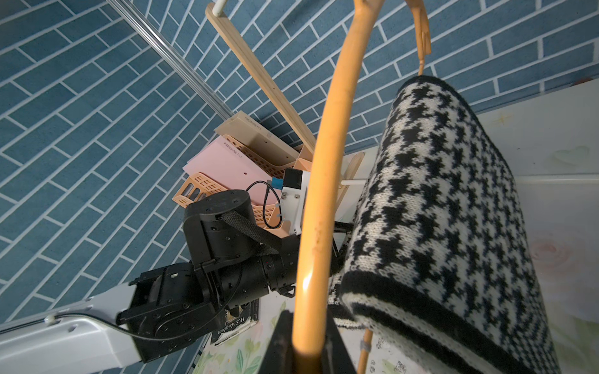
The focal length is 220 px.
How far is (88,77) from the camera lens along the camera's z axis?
572mm

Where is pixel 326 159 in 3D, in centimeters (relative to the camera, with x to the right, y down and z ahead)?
(0.9, -0.8, 6.8)

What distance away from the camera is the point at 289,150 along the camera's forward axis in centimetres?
70.6

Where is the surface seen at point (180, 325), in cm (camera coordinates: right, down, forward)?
(-11.0, 12.0, 19.6)

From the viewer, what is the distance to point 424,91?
7.69 inches

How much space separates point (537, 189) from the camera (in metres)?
0.329

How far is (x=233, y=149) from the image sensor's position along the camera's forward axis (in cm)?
55.3

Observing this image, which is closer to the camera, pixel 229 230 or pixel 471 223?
pixel 471 223

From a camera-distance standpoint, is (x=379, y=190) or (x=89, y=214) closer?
(x=379, y=190)

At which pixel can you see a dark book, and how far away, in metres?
(235, 324), 0.531 metres

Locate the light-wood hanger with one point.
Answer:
(325, 194)

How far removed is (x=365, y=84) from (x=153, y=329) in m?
0.597

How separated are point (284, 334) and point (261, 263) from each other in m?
0.172

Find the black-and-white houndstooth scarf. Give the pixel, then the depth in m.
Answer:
(439, 211), 0.131 m

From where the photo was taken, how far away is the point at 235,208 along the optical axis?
20.0 cm

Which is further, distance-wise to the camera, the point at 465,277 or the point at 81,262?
the point at 81,262

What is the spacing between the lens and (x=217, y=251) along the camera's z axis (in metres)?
0.208

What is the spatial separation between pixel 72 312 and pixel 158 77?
0.701 meters

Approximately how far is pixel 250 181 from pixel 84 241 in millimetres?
417

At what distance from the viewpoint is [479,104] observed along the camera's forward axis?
49.6cm
